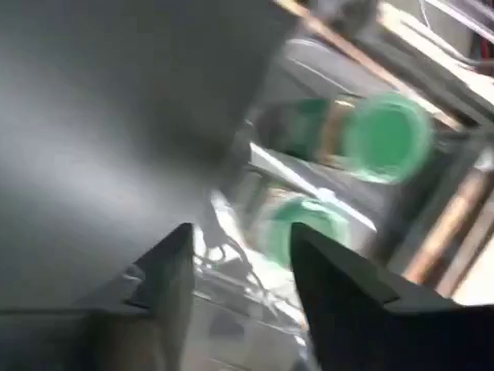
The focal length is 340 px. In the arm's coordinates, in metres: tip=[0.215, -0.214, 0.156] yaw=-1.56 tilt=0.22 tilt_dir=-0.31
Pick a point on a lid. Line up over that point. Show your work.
Lid: at (387, 133)
Where the gripper would land: (216, 174)
Offset right in the picture ≈ 0.076 m
Offset up in the picture ≈ 0.034 m
Picture right, in the arm's axes = (cos(yaw), sin(yaw)) = (cos(-1.56), sin(-1.56)) = (0.011, -1.000)
Picture up, in the arm's axes = (-sin(yaw), cos(yaw)) = (1.000, 0.011)
Move = offset right × picture right + offset up × picture up = 0.076 × (0.011, -1.000) + 0.034 × (1.000, 0.011) = (0.035, -0.076) m
Goal = tip + move = (0.215, -0.214) + (0.035, -0.076) = (0.250, -0.290) m
Distance to move = √(0.035² + (-0.076)²) = 0.084 m
Lined up to begin with (within 0.02 m)? 0.084 ≥ 0.02, so no
